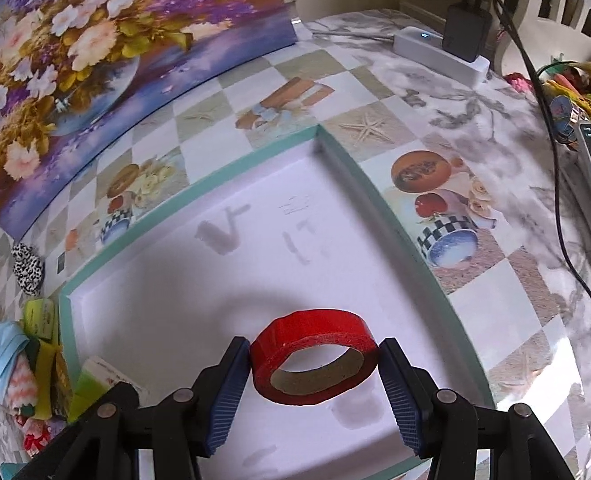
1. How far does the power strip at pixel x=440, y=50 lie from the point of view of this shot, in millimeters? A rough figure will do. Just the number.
228
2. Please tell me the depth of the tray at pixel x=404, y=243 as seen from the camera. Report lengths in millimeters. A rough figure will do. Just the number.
164
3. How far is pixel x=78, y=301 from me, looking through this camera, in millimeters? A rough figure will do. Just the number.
217
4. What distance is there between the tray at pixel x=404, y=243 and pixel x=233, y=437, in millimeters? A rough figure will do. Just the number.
175
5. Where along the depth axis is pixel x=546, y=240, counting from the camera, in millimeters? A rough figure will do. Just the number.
155
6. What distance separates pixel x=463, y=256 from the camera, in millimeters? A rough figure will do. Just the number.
168
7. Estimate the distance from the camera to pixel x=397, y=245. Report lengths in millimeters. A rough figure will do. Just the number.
173
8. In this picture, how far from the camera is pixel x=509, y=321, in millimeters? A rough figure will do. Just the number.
142
